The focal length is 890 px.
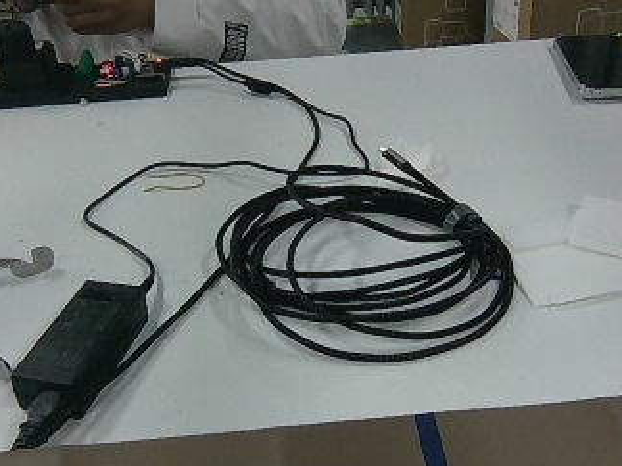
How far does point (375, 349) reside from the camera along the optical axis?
0.596 m

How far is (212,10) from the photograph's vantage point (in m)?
1.190

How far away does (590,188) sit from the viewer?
75.6 cm

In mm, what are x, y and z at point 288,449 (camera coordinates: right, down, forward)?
(-11, 103, 421)

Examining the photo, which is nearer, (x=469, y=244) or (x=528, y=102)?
(x=469, y=244)

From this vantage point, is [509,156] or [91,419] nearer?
[91,419]

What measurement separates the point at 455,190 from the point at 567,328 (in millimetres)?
200

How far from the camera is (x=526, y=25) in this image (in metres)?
2.510

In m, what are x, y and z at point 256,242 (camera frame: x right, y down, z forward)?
(-0.043, 0.008, 0.706)

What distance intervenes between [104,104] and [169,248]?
0.313m

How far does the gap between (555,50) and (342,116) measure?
28.1 centimetres

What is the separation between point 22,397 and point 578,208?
1.487 ft

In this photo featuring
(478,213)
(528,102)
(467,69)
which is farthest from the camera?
(467,69)

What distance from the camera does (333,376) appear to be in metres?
0.579

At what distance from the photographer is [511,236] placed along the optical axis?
0.703 metres

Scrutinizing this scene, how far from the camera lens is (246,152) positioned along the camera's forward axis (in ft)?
2.826

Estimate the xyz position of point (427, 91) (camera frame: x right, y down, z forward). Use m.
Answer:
(0.123, -0.150, 0.951)

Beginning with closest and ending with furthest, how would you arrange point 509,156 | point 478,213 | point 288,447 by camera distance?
1. point 288,447
2. point 478,213
3. point 509,156

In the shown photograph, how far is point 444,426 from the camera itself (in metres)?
0.428

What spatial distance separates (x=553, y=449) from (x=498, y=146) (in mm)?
463

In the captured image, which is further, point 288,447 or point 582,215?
point 582,215

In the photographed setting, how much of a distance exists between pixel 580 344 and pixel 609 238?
132 mm

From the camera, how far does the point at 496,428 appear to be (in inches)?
16.71
